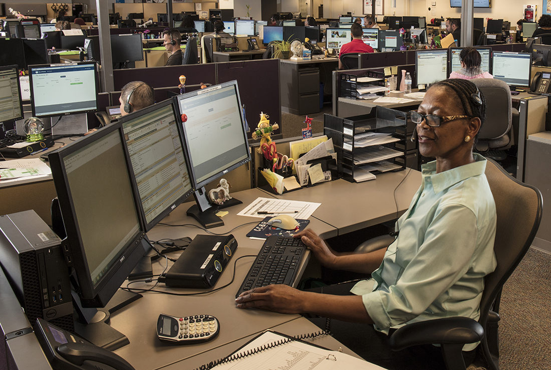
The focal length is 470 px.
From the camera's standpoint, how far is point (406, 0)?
599 inches

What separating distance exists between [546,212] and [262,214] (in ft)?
6.77

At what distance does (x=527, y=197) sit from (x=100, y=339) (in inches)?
46.1

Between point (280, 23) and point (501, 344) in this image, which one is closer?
point (501, 344)

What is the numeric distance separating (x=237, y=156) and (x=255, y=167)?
0.73 feet

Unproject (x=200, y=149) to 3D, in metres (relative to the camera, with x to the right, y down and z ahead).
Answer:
(-0.29, -0.14, 1.80)

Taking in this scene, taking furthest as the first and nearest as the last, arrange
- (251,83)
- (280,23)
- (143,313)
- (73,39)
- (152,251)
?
(280,23) → (73,39) → (251,83) → (152,251) → (143,313)

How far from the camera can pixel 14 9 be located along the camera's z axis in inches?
448

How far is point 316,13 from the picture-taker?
16.2 meters

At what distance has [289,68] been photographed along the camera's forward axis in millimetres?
6668

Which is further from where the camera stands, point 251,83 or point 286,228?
point 251,83

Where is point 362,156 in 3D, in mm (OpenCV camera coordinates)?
(445, -145, 2391)

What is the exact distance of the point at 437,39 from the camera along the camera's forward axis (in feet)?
21.8

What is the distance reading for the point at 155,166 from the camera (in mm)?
1489

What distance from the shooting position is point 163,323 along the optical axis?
45.0 inches

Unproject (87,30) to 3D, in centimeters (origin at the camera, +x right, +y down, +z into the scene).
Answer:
(-352, -289, 876)

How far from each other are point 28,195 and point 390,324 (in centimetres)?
130

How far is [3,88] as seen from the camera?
9.82ft

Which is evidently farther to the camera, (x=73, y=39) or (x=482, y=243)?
(x=73, y=39)

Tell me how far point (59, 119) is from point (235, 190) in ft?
5.80

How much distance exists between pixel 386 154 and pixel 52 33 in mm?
5562

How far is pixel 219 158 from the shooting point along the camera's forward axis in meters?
1.92

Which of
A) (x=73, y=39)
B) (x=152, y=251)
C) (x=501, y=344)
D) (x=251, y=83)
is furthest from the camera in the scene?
(x=73, y=39)
